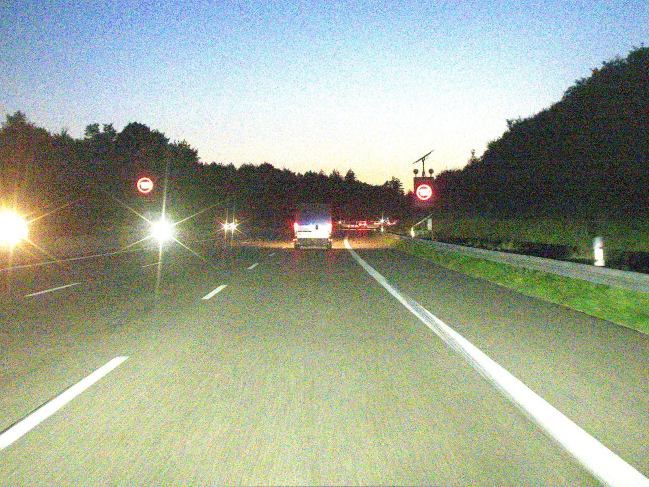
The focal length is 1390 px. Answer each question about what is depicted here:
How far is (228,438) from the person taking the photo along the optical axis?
9805mm

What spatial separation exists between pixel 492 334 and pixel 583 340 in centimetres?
151

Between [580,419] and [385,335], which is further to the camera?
[385,335]

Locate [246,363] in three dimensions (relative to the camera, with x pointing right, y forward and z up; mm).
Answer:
(-829, 14699, -1259)

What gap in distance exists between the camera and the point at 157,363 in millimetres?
14598

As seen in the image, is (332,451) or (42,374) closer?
(332,451)

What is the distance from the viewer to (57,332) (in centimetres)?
1813

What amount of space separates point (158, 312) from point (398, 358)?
25.9 ft

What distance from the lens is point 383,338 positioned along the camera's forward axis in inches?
710

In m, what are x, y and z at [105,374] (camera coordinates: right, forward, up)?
(-2.14, 13.55, -1.27)

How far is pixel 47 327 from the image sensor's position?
1890cm

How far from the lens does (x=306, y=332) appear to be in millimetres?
18810

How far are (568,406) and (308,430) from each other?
2634 mm

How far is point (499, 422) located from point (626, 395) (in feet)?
7.37

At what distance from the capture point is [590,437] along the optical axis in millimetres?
9919

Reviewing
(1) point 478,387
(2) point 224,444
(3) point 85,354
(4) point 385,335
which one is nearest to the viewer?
(2) point 224,444

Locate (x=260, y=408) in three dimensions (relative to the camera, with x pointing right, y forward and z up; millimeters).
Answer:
(-520, 11242, -1322)

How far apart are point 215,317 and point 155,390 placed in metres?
9.18

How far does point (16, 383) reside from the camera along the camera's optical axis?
41.9 ft

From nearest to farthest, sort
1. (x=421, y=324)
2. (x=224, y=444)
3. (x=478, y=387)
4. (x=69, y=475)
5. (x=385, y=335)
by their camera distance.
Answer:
(x=69, y=475) → (x=224, y=444) → (x=478, y=387) → (x=385, y=335) → (x=421, y=324)

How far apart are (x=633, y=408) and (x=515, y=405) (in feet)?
3.18

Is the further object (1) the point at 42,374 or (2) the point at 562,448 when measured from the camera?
(1) the point at 42,374

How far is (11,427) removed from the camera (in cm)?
1018
